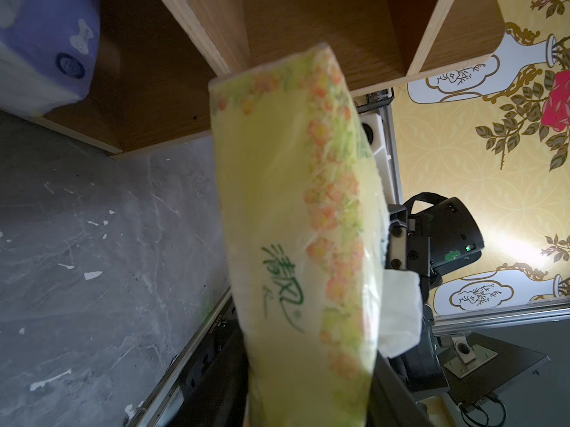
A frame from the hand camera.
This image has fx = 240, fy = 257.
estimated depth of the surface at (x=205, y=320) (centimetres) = 39
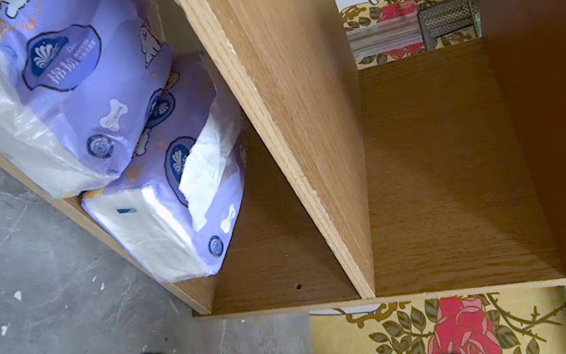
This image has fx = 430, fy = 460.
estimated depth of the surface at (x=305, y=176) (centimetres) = 24
